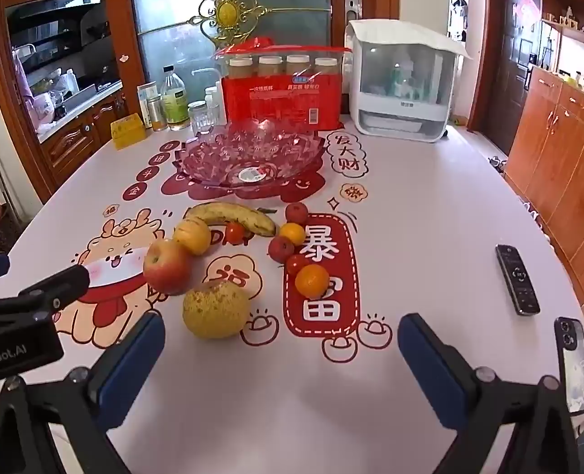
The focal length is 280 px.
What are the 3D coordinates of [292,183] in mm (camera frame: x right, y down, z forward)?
(2, -99, 507)

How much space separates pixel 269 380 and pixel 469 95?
355.1cm

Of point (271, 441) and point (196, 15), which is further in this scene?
point (196, 15)

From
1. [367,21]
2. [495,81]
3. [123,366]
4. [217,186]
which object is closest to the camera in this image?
[123,366]

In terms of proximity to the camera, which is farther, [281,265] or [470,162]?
[470,162]

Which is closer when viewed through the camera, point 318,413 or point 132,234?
point 318,413

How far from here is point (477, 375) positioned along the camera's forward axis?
0.215ft

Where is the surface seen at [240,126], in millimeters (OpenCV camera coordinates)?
(-113, -245, 572)

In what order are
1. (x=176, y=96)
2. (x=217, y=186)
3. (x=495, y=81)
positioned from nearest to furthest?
1. (x=217, y=186)
2. (x=176, y=96)
3. (x=495, y=81)

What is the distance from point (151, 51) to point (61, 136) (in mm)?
994

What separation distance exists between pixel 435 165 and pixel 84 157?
6.073 ft

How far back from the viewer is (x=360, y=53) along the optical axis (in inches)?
20.25

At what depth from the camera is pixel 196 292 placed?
27.3cm

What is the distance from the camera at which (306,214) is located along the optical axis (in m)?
0.414

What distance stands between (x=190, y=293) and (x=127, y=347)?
0.674 ft

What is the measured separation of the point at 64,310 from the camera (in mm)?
302

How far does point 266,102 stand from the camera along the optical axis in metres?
0.605

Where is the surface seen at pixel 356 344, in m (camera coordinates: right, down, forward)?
(0.073, 0.120, 0.288)

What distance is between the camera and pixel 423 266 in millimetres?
362

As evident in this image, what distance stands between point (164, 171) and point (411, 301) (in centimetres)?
54.5

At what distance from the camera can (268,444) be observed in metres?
0.211

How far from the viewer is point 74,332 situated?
0.917ft

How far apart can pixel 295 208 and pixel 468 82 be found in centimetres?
338.2
